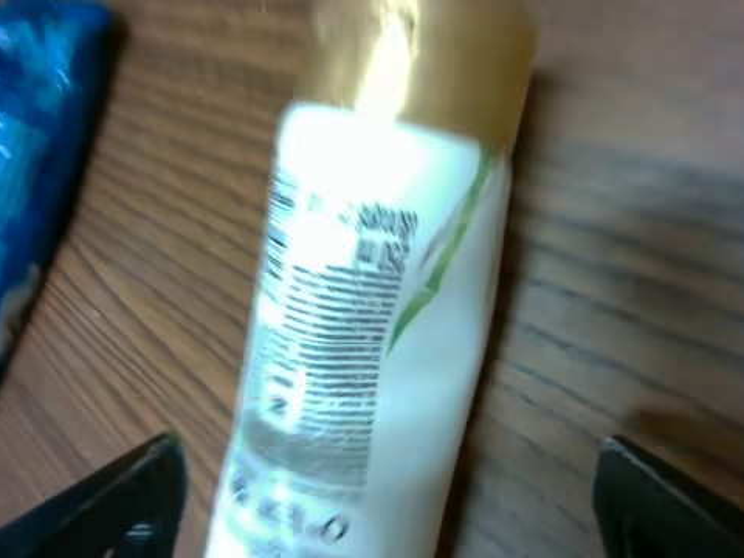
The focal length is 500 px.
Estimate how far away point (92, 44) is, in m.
0.180
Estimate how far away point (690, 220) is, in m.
0.104
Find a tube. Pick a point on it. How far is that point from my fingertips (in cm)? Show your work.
Where the fingertips would meet: at (386, 461), depth ~ 9.5 cm
Tube: at (361, 310), depth ~ 9.4 cm
Ahead = object depth - fingertip depth = 9.4 - 9.5 = -0.1 cm
Right of the fingertips ~ -0.5 cm
Down from the fingertips ~ -2.8 cm
Distance = sqrt(ahead**2 + right**2 + down**2) = sqrt((-0.1)**2 + (-0.5)**2 + (-2.8)**2) = 2.8 cm
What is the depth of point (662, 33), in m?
0.107
